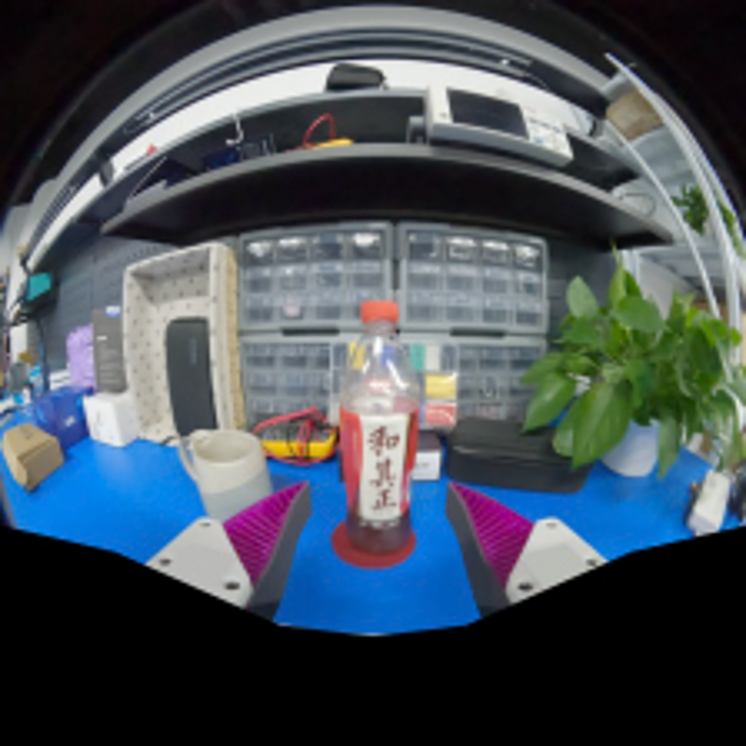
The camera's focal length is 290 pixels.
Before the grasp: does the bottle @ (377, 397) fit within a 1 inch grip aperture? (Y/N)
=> N
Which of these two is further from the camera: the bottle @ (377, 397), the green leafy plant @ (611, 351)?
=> The green leafy plant
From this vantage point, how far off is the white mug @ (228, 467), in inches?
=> Around 8.7 inches
